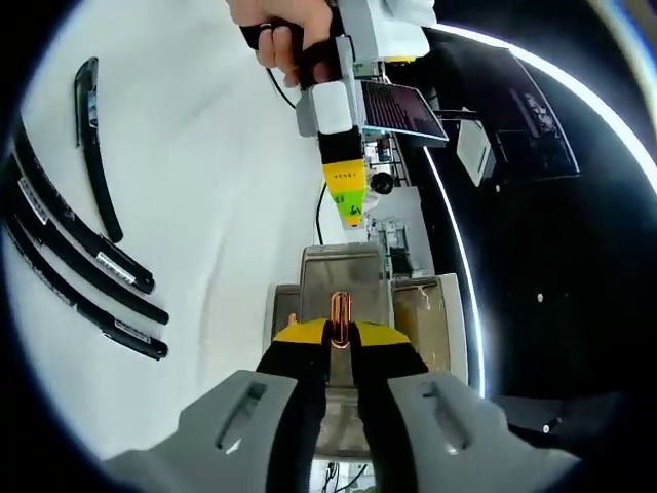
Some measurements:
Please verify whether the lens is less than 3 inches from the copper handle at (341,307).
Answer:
no
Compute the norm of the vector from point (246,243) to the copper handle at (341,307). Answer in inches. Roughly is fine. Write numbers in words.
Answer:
six inches
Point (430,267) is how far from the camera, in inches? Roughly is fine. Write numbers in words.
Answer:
two hundred two inches
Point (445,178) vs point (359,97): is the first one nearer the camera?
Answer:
no
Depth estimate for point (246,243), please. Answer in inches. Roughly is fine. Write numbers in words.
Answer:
nine inches
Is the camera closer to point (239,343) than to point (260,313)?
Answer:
yes
